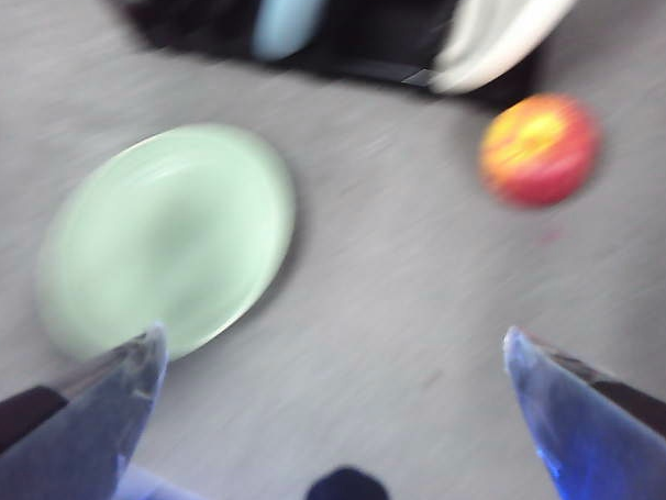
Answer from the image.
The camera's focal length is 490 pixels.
As seen in the photo, which lies farther from the camera: the point at x=169, y=320 or the point at x=95, y=182?

the point at x=95, y=182

Which is nearer to the camera, would you say: the point at x=236, y=56 or the point at x=77, y=362?

the point at x=77, y=362

please estimate depth for the point at x=130, y=232

about 449 millimeters

Work out how far the point at x=77, y=362 is from the point at x=455, y=31.

about 418 millimeters

The point at x=331, y=148 — depth?

about 448 millimeters

Depth of the point at x=455, y=31 from the viewer?

about 425 millimeters

Estimate the true distance between the point at x=95, y=182 and the point at x=236, y=56.

about 191 millimeters

